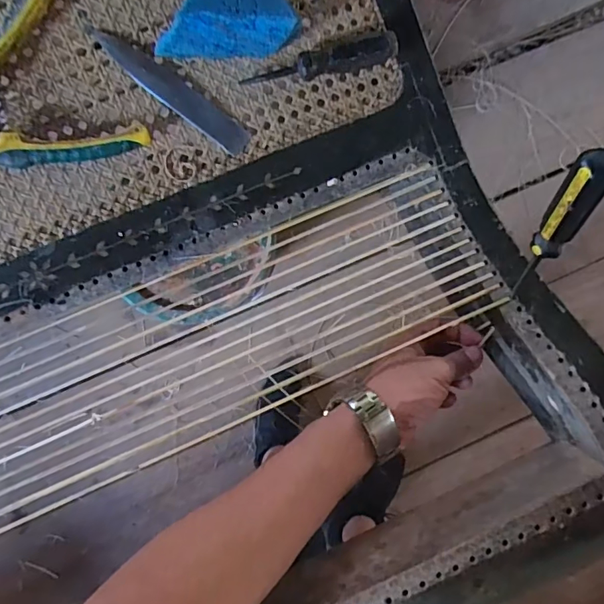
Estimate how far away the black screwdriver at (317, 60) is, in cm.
40.3
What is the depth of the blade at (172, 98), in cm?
40.2
